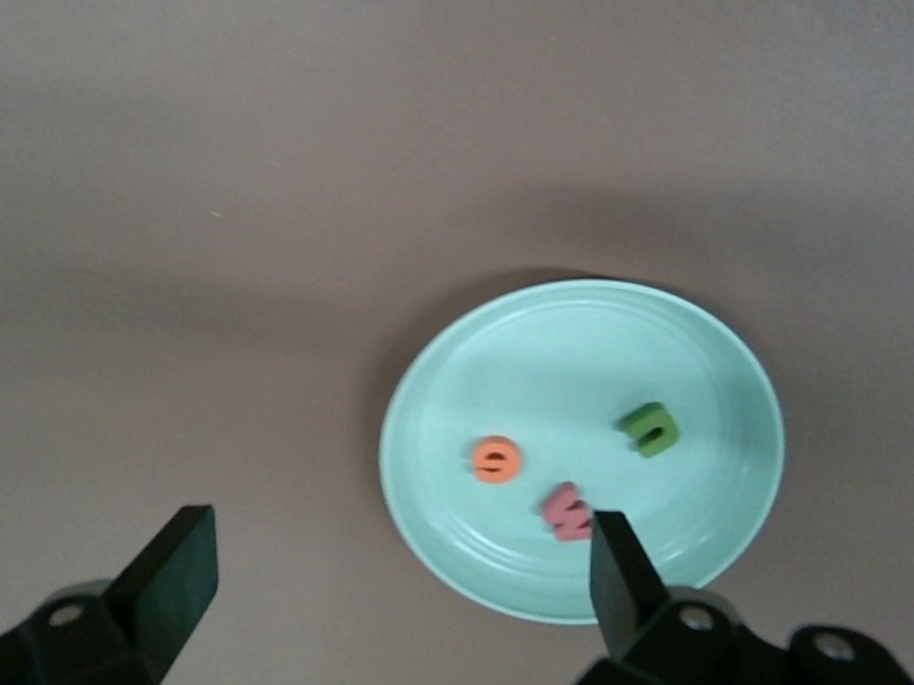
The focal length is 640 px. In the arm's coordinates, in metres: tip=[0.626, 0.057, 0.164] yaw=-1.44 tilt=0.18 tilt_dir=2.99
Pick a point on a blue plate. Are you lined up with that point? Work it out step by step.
Blue plate: pixel (543, 367)
Spot straight below the gripper: (440, 334)
Gap right in the picture: about 0.051 m
Gap up in the picture: about -0.027 m
Picture right, in the arm's axes = (cos(yaw), sin(yaw)) = (cos(-1.44), sin(-1.44)) = (0.130, -0.991)
Picture up, in the arm's axes = (-sin(yaw), cos(yaw)) = (0.991, 0.130)
Move = gap right * picture right + gap up * picture up = 0.051 * (0.130, -0.991) + (-0.027) * (0.991, 0.130) = (-0.020, -0.054) m
New position = tip + move = (0.626, 0.057) + (-0.020, -0.054) = (0.606, 0.003) m
Length of the move = sqrt((-0.020)^2 + (-0.054)^2) = 0.058 m
Lined up (within 0.02 m)? 0.058 >= 0.02, so no
